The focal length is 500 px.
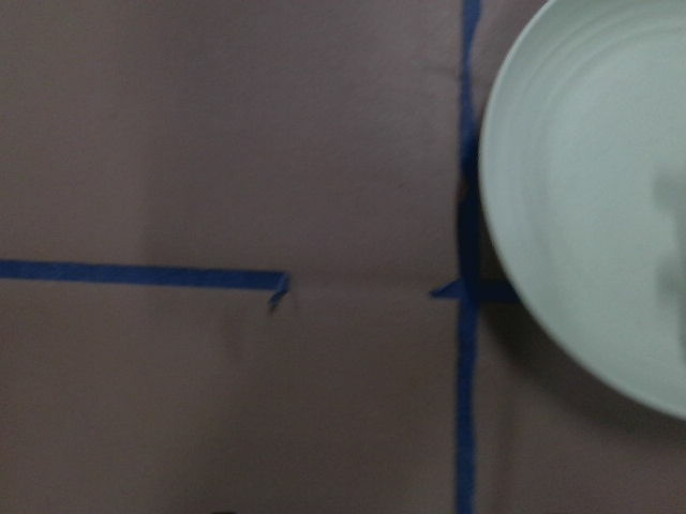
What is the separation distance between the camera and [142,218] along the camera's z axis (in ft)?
0.839

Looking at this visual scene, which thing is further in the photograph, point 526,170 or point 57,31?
point 57,31

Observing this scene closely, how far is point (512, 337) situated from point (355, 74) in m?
0.156

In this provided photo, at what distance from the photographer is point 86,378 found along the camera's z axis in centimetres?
25.1

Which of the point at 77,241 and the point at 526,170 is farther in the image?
the point at 77,241

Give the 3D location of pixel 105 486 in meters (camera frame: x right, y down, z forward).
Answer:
(-0.119, 0.116, 0.247)

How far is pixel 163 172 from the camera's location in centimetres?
25.7

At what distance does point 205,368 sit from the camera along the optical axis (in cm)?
24.9

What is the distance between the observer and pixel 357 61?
0.258 meters

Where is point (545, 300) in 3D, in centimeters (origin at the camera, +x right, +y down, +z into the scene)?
(9.0, 2.0, 22.3)

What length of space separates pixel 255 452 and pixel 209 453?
2.3cm

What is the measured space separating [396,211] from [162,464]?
0.172 metres

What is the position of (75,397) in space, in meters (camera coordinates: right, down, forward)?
(-0.136, 0.072, 0.251)

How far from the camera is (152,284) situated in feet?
0.830

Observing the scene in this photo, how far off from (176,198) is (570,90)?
205 millimetres

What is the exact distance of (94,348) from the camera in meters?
0.252

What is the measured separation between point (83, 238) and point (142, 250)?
0.105ft

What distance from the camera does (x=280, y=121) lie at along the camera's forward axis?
10.12 inches

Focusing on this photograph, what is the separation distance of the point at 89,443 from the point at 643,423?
27.4 cm

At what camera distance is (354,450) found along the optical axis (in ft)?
0.800
